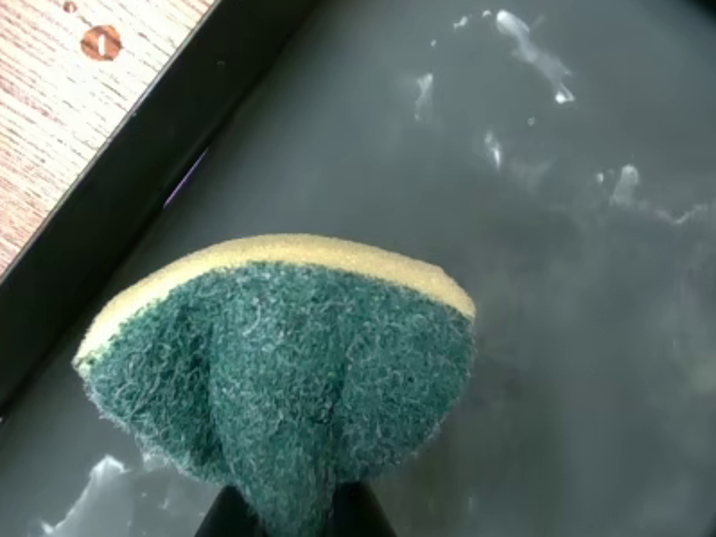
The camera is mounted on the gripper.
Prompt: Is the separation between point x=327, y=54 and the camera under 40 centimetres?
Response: yep

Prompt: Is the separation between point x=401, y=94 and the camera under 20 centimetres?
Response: yep

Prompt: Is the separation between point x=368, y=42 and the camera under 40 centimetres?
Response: yep

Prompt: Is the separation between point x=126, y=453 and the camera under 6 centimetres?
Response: nope

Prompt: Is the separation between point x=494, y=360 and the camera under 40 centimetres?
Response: yep

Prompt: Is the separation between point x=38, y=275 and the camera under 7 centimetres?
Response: nope

